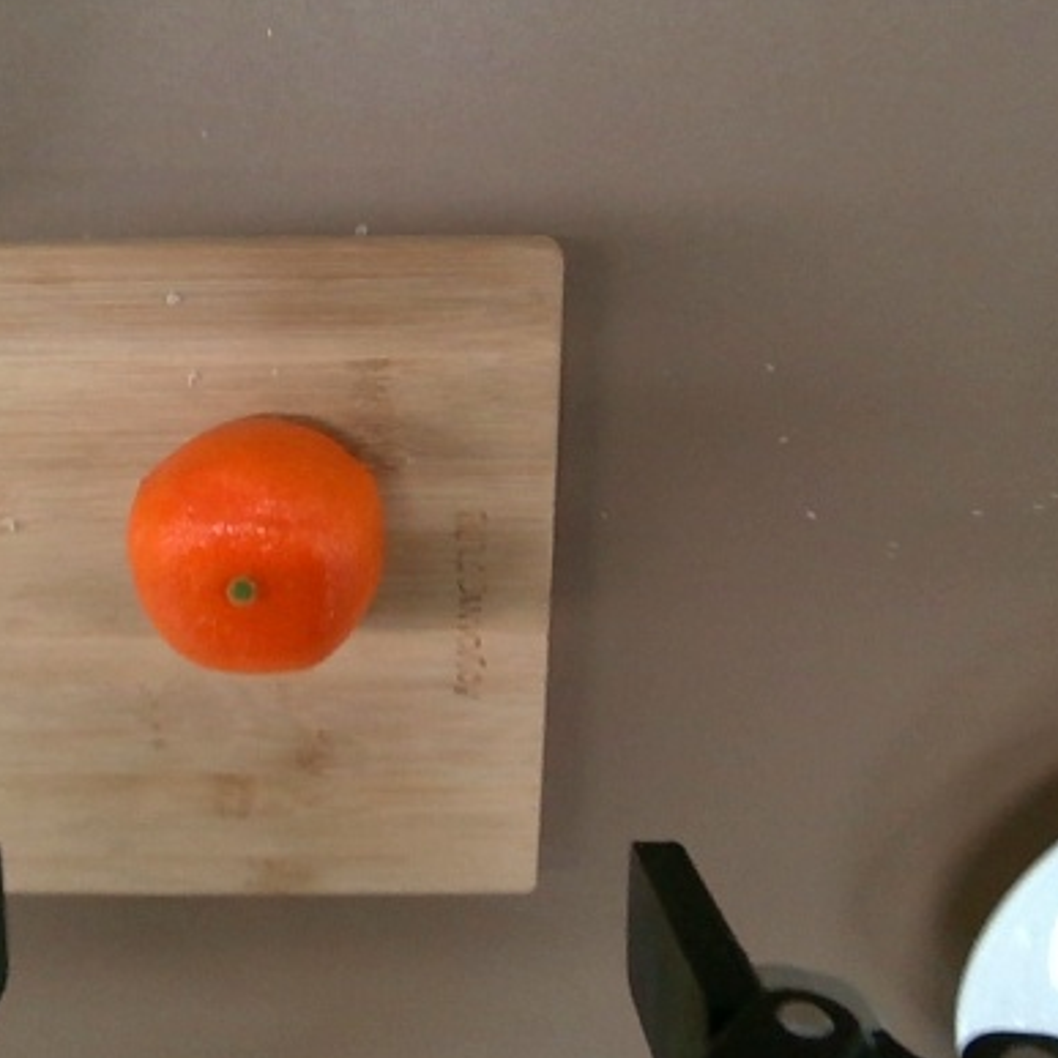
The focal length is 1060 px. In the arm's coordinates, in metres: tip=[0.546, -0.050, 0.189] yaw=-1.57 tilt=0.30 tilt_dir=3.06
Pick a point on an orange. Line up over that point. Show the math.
Orange: at (258, 520)
Spot straight below the gripper: (359, 496)
Gap right in the picture ≈ -0.025 m
Gap up in the picture ≈ 0.001 m
Picture right, in the arm's axes = (cos(yaw), sin(yaw)) = (cos(-1.57), sin(-1.57)) = (0.001, -1.000)
Picture up, in the arm's axes = (-sin(yaw), cos(yaw)) = (1.000, 0.001)
Move = gap right × picture right + gap up × picture up = -0.025 × (0.001, -1.000) + 0.001 × (1.000, 0.001) = (0.001, 0.025) m
New position = tip + move = (0.546, -0.050) + (0.001, 0.025) = (0.547, -0.025) m
Length of the move = √(0.001² + 0.025²) = 0.025 m
Lined up before the move (within 0.02 m)? 0.025 ≥ 0.02, so no
